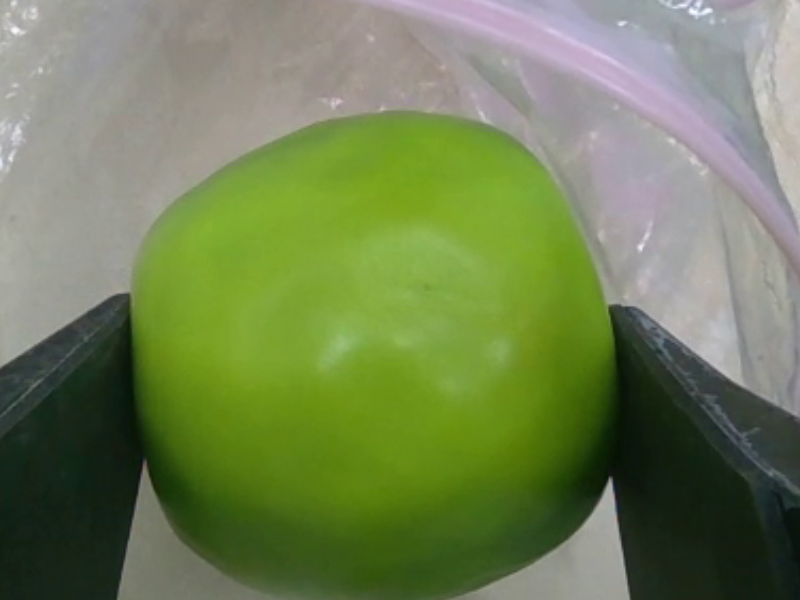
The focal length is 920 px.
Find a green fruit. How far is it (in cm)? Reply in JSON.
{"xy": [375, 369], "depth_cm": 10.7}
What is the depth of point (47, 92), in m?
0.226
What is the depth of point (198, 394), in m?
0.112
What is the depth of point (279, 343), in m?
0.109
